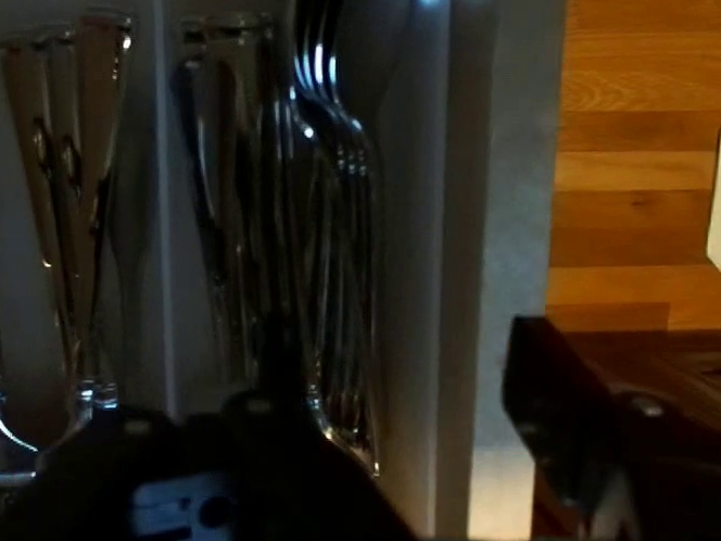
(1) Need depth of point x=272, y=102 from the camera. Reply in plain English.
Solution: Point x=272, y=102 sits about 229 mm away.
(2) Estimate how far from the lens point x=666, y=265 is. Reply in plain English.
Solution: 1112 mm or so.
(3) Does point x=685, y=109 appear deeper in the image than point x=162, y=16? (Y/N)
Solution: Y
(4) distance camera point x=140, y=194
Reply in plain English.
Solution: 231 mm.
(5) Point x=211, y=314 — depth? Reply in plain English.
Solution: Approximately 239 mm.
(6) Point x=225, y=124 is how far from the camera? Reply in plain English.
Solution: It's about 229 mm away.
